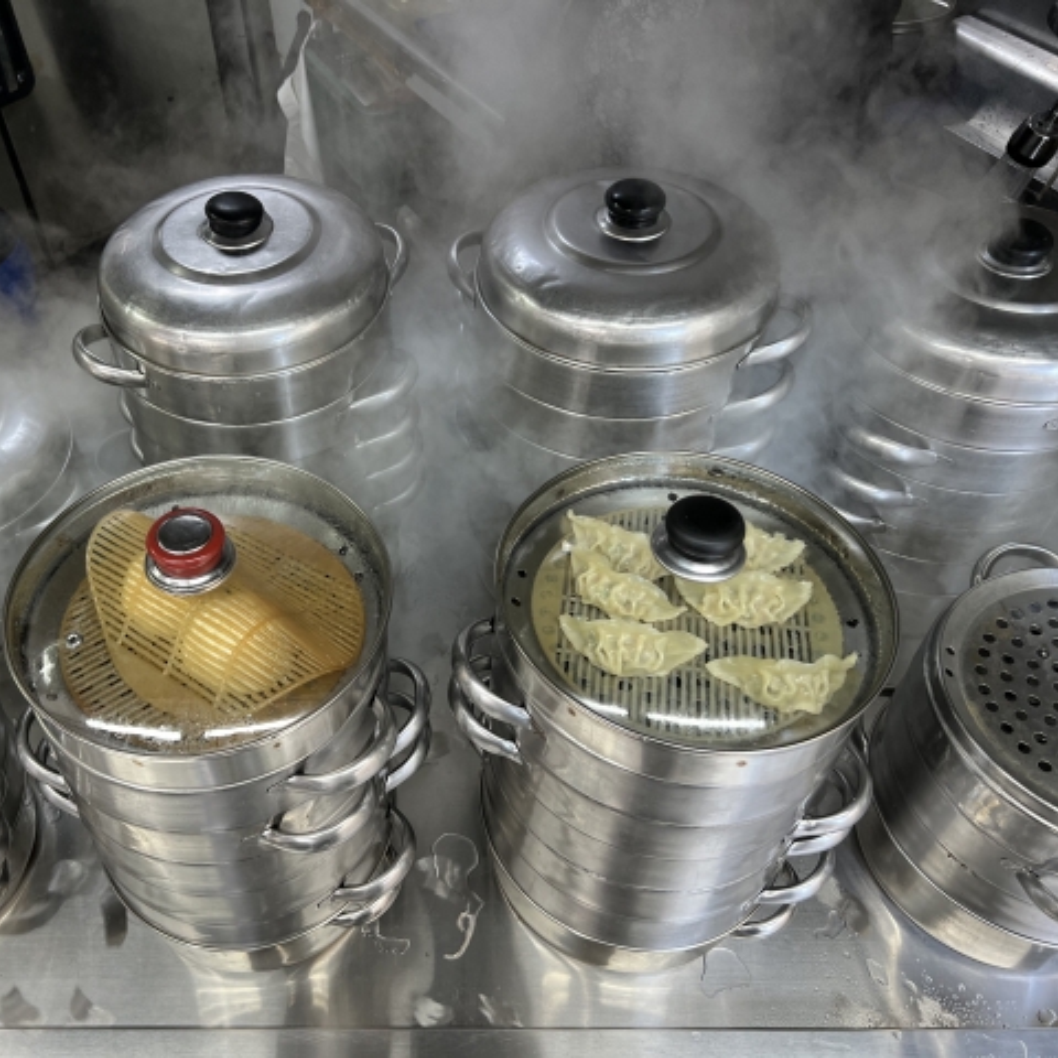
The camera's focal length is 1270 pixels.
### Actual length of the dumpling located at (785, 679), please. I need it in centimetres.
9.4

